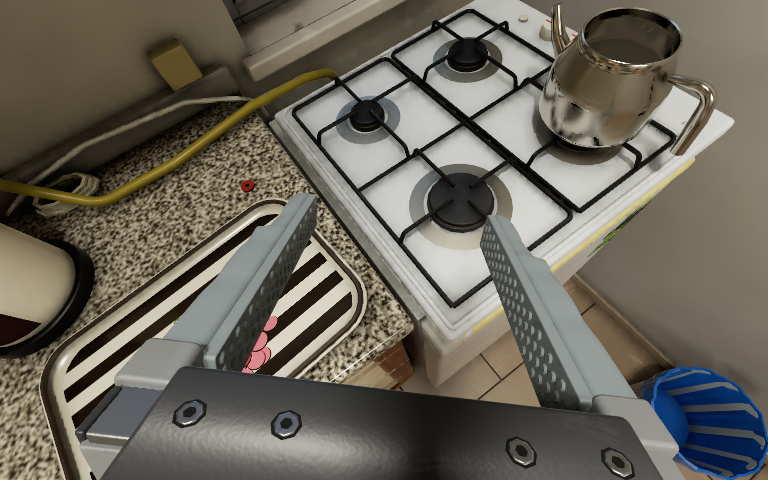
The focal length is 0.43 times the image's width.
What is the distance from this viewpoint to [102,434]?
0.06 meters

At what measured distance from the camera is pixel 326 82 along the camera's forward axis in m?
0.78

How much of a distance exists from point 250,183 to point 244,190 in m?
0.01

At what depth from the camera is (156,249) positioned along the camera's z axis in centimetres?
52.2

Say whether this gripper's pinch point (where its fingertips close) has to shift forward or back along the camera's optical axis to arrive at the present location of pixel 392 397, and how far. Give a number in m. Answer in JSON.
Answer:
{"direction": "back", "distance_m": 0.108}

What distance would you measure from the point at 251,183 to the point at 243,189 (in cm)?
1.6

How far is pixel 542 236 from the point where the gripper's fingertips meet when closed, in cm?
35.8

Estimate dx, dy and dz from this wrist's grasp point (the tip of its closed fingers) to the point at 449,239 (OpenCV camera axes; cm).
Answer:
(8.4, 0.9, 31.5)

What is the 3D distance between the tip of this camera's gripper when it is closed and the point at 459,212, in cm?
32.9

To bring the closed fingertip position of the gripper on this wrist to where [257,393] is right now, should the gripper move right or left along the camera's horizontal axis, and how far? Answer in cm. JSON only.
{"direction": "left", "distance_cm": 2.9}

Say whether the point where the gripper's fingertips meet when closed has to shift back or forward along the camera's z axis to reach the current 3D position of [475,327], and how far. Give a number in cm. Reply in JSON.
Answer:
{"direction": "forward", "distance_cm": 30.9}

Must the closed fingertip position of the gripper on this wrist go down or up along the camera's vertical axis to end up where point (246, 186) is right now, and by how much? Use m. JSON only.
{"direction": "up", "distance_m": 0.076}

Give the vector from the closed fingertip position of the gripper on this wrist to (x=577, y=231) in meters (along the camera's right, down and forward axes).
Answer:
(0.253, -0.002, 0.296)

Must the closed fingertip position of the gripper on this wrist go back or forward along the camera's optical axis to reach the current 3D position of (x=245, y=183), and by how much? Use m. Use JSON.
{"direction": "forward", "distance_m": 0.386}

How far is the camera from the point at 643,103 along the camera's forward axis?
15.97 inches

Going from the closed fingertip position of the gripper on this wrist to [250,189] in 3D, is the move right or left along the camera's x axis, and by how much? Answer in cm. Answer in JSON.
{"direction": "left", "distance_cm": 22.0}

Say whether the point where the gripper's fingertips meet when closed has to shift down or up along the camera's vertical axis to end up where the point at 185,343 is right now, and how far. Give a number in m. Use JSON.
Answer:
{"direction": "down", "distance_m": 0.032}

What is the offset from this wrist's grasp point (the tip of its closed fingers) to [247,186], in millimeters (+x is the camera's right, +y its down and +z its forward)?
(-226, -76, 382)

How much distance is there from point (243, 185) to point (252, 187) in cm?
1.7

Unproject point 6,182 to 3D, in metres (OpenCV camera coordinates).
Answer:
(-0.556, -0.085, 0.508)
